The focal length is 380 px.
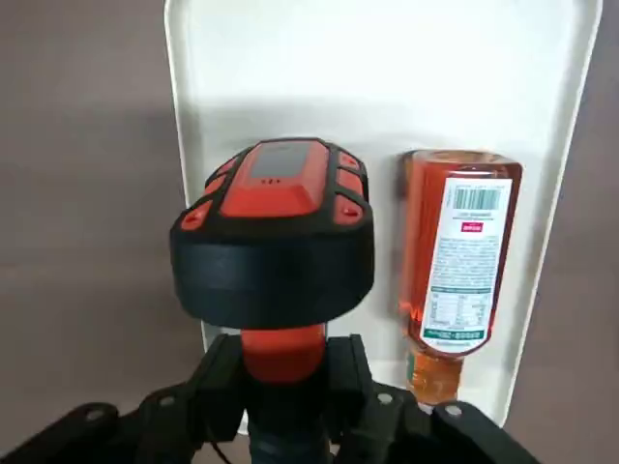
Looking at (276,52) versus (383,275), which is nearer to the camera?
(276,52)

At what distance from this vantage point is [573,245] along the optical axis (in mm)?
280

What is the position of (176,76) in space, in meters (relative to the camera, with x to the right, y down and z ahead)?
(-0.092, -0.108, 0.251)

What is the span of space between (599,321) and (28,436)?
54.9cm

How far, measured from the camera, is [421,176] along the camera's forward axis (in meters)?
0.23

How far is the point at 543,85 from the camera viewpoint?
0.24m

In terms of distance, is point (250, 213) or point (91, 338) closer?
point (250, 213)

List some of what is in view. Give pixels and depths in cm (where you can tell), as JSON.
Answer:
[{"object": "tray", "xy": [377, 88], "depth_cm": 24.9}, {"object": "scanner", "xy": [276, 231]}]

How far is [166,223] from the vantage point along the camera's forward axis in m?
0.29

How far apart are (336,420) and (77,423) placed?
0.07 metres

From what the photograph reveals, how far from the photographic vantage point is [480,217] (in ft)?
0.70

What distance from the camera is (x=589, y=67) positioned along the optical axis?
23.8 centimetres

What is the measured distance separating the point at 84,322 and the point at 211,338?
0.385 feet

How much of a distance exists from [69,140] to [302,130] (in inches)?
6.83

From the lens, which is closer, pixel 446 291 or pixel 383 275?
pixel 446 291

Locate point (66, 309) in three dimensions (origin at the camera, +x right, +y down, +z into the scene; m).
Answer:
(-0.217, 0.065, 0.327)

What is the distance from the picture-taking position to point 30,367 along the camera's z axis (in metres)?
0.35

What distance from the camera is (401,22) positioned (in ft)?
0.77
